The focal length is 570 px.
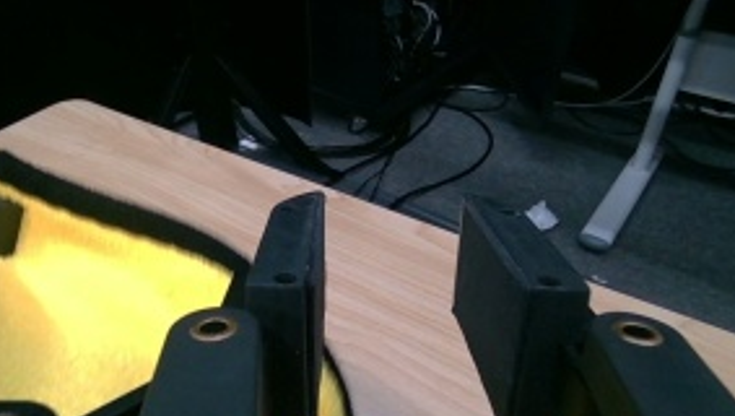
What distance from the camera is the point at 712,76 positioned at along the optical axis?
1.318 m

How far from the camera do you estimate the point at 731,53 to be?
50.15 inches

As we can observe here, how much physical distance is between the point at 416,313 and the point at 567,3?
117.2cm

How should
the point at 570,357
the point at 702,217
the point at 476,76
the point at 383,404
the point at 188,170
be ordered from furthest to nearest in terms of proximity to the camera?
the point at 476,76 > the point at 702,217 > the point at 188,170 > the point at 383,404 > the point at 570,357

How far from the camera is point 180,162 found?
0.467 meters

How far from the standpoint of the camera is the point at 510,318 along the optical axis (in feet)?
0.264

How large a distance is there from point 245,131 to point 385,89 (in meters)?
0.418

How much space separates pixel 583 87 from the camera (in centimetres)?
185.4

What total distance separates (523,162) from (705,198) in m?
0.448

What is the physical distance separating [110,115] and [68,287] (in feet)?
1.354

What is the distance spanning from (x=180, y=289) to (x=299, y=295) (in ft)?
0.357

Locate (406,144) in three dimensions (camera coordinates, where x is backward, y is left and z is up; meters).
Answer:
(-1.658, -0.112, 0.185)

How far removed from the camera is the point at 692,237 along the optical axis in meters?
1.315

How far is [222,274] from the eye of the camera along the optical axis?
0.169 metres

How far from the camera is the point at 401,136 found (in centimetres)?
168.5

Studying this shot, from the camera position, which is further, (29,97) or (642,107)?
(642,107)

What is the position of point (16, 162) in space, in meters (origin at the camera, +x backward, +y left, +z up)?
(-0.185, 0.118, 0.015)

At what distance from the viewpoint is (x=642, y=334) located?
7.2cm

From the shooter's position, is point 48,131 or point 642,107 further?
point 642,107

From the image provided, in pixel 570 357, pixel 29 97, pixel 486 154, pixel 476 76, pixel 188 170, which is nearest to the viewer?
pixel 570 357

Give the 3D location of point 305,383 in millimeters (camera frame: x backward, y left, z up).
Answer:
(-77, 9, -24)

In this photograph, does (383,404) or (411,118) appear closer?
(383,404)

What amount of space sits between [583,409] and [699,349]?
0.287 metres
